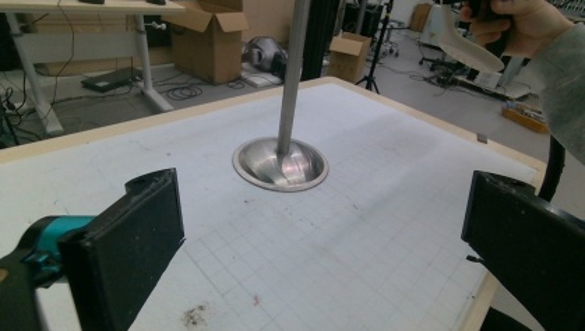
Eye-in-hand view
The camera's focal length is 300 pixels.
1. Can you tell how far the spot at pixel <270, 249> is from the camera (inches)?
12.9 inches
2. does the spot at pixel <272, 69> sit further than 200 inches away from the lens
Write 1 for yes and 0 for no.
0
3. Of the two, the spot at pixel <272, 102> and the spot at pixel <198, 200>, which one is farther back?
the spot at pixel <272, 102>
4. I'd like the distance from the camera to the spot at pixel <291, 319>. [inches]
10.5 inches
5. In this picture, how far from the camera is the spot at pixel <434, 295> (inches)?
12.2 inches
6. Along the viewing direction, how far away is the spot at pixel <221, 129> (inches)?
21.1 inches
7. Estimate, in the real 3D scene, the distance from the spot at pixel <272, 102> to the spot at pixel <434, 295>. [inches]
19.1 inches
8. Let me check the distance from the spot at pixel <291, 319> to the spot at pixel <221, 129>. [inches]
14.1 inches
